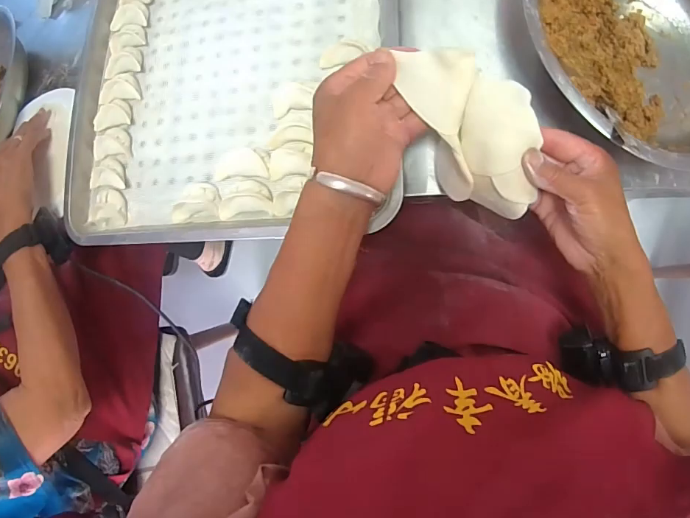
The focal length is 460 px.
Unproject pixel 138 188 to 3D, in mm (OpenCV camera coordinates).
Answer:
(-239, -78, 481)

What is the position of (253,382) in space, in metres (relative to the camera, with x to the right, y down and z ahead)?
(-0.066, 0.088, 0.311)

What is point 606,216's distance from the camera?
293 mm

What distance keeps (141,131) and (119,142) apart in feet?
0.107

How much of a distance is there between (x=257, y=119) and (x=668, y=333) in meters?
0.436

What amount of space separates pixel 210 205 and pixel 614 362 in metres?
0.398

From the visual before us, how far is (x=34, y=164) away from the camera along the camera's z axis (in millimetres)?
449

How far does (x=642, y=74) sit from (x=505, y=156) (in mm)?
240

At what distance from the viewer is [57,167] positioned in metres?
0.501

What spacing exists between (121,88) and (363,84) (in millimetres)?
336

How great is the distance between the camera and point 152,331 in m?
0.621

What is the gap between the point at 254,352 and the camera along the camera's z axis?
313 mm

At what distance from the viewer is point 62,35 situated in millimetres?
521

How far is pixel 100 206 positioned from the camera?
1.532 feet

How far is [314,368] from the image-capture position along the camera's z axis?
325 mm

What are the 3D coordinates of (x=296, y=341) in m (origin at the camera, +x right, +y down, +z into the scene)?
(-0.034, 0.057, 0.312)

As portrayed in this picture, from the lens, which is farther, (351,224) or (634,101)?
(634,101)

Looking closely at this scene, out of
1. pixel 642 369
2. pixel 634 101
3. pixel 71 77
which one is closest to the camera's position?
pixel 642 369

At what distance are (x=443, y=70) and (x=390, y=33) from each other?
0.111 meters

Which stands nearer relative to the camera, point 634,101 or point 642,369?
point 642,369

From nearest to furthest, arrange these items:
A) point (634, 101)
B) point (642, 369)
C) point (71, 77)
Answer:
point (642, 369) → point (634, 101) → point (71, 77)

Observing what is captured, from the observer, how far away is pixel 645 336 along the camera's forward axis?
29.3cm

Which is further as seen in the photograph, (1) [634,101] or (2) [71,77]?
(2) [71,77]
